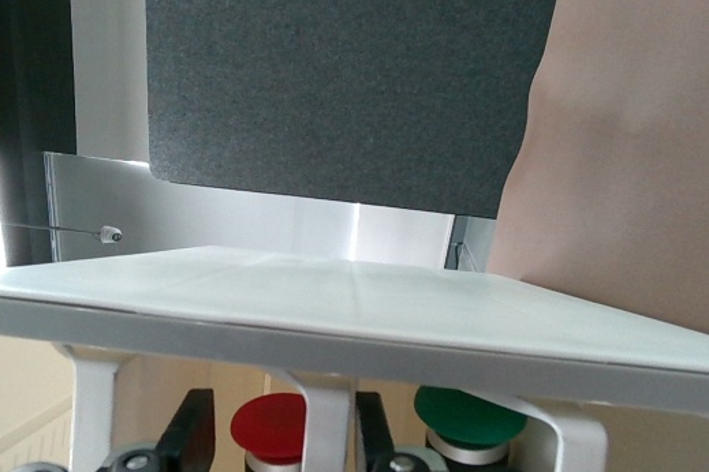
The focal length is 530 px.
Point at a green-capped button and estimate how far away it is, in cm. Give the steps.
Location: (461, 416)
Edges: (414, 401), (512, 437)
Size in pixels = √((512 - 414)² + (437 - 401)²) = 104 px
Physical size ≈ 3.3 cm
Distance from the camera = focal length × physical size / size in pixels = 530 × 3.3 / 104 = 16.8 cm
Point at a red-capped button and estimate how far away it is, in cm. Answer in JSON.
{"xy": [269, 423], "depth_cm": 19.5}
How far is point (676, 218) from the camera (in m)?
0.26
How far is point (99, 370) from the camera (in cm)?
14.9
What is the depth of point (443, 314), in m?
0.19
